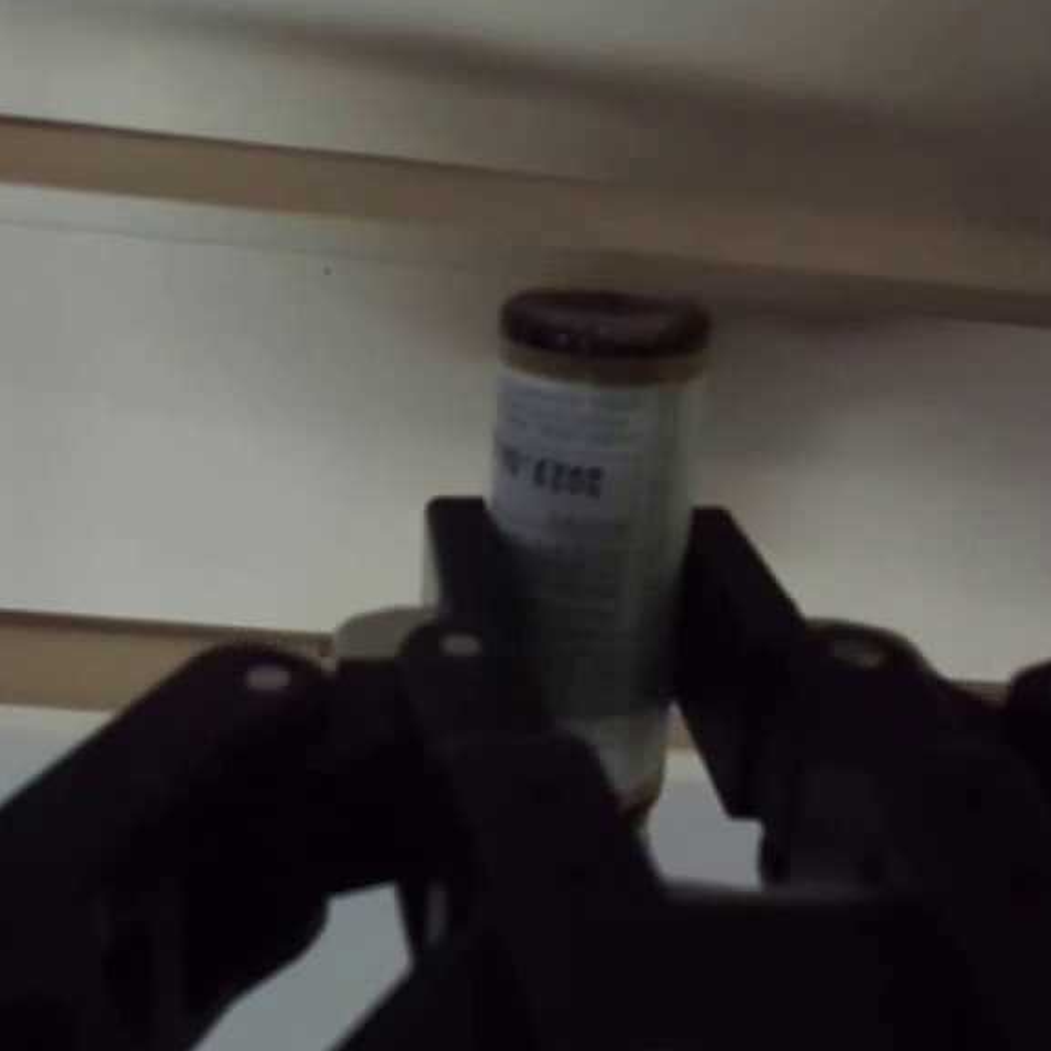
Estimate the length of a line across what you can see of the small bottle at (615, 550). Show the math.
Physical size ≈ 2.1 cm
Endpoints: (502, 540), (679, 557)
Apparent size = √((679 − 502)² + (557 − 540)²) = 178 px
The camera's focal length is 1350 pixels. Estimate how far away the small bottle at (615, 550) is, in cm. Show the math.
Depth = focal length × physical size ÷ apparent size = 1350 × 2.1 ÷ 178 = 15.9 cm
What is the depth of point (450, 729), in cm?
11.1
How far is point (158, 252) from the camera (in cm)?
21.1
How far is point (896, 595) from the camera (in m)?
0.24
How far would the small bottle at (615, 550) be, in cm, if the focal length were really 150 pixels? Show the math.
Depth = focal length × physical size ÷ apparent size = 150 × 2.1 ÷ 178 = 1.8 cm
